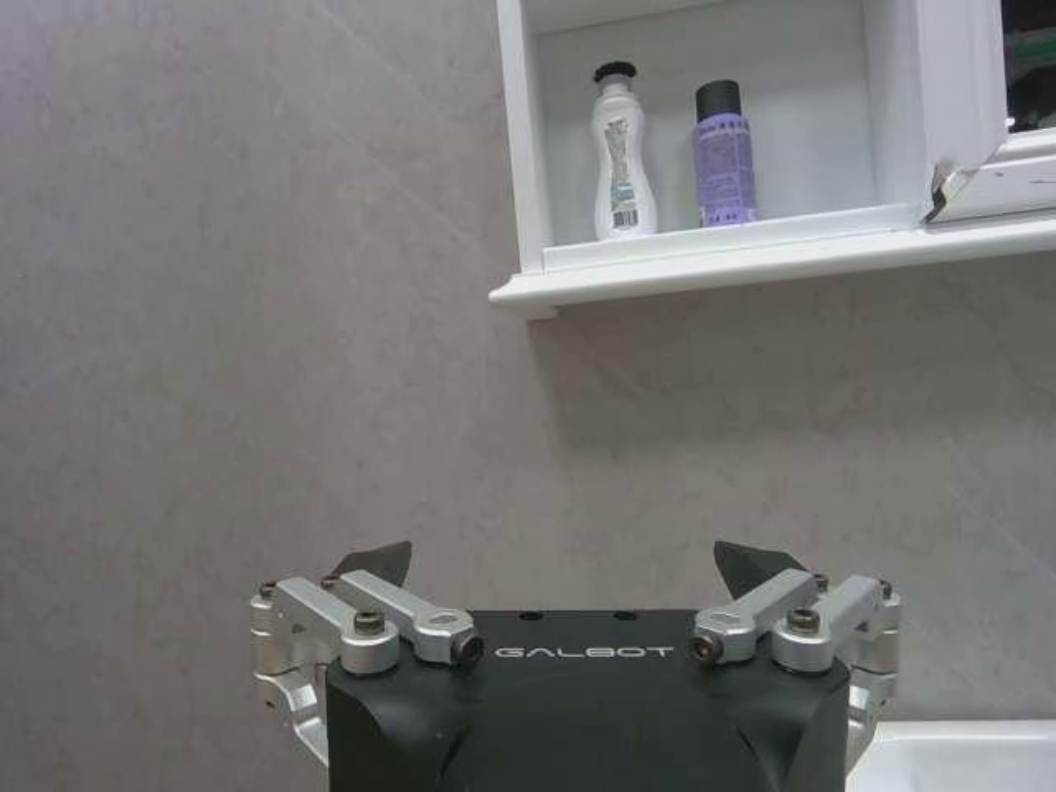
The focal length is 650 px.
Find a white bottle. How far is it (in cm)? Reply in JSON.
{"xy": [624, 213], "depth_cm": 50.8}
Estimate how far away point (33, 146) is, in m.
0.69
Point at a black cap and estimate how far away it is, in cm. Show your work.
Pixel: (720, 98)
Edge pixels: (696, 103), (740, 94)
Size in the image = √((740 − 696)² + (103 − 94)²) = 45 px
Actual size ≈ 3.3 cm
Distance = focal length × actual size ÷ size in the image = 650 × 3.3 ÷ 45 = 47.7 cm
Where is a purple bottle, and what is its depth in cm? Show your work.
Pixel: (723, 172)
Edge pixels: (694, 155), (750, 150)
Size in the image = √((750 − 694)² + (155 − 150)²) = 56 px
Actual size ≈ 4.2 cm
Distance = focal length × actual size ÷ size in the image = 650 × 4.2 ÷ 56 = 48.8 cm
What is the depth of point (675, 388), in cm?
57.0
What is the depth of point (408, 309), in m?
0.61
